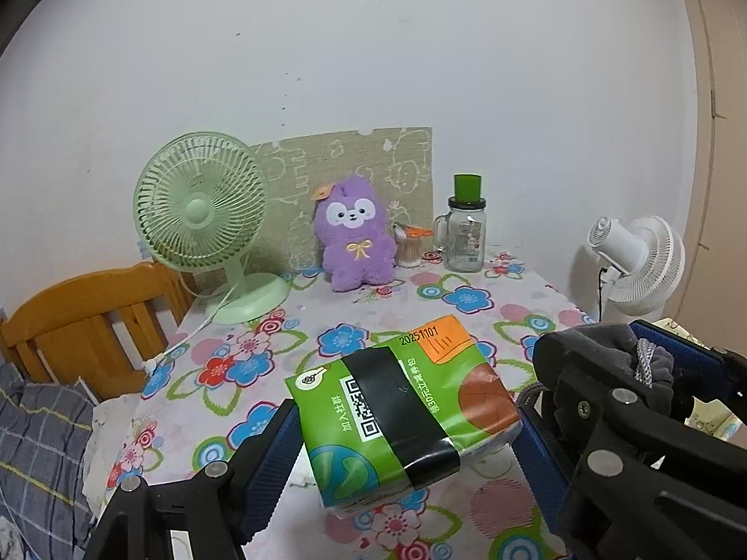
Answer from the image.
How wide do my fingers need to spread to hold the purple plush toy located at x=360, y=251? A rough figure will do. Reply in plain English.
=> I'd say 0.12 m.
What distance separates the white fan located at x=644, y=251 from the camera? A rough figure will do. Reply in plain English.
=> It's roughly 0.66 m from the lens.
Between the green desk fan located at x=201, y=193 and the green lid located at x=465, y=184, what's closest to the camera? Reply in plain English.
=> The green desk fan is closest.
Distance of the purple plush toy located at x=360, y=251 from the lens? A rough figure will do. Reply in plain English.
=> Looks like 0.56 m.
